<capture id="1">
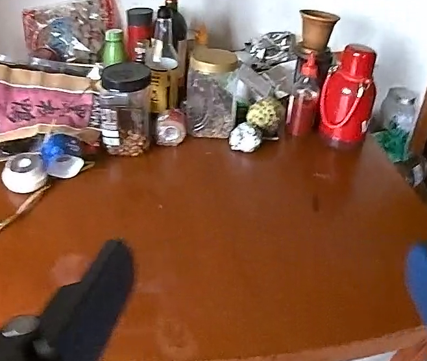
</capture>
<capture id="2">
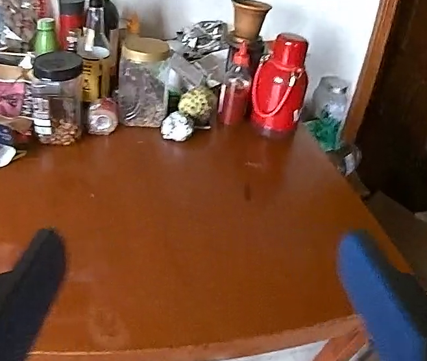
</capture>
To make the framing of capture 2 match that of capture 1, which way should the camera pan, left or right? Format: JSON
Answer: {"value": "left"}
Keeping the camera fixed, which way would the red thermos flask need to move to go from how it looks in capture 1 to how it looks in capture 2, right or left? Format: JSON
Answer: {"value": "left"}
